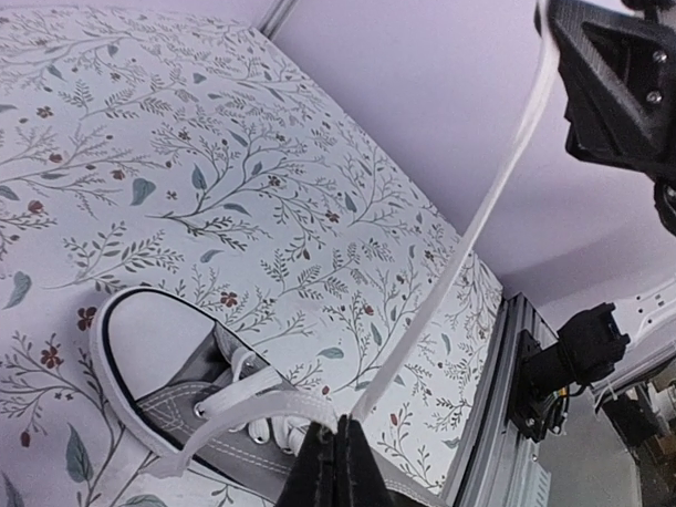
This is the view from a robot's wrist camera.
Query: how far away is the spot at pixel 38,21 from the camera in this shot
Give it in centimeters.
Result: 28.9 centimeters
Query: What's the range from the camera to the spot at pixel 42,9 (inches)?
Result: 12.0 inches
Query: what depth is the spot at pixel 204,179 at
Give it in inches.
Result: 12.8 inches
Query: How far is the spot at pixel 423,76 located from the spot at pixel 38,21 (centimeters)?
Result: 59.1 centimeters
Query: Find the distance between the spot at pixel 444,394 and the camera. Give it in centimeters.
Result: 35.1 centimeters
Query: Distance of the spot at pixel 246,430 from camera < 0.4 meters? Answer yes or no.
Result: yes
